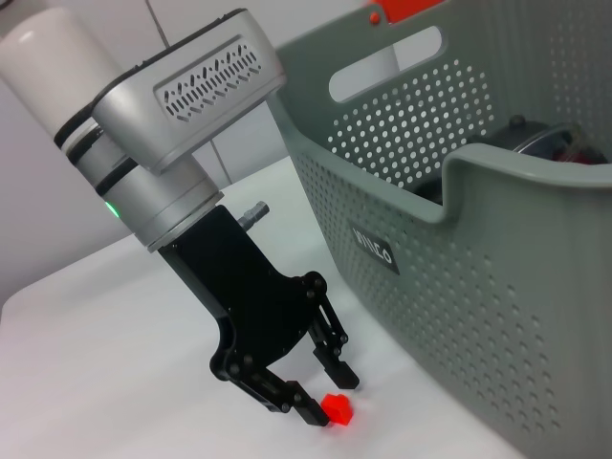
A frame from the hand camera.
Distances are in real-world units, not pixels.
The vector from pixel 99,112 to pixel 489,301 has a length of 19.2 centimeters.
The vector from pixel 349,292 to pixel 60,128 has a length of 26.6 centimeters.
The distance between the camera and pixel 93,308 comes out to 61.3 centimeters.
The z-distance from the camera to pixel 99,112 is 26.7 centimeters.
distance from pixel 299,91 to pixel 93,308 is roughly 33.0 centimeters
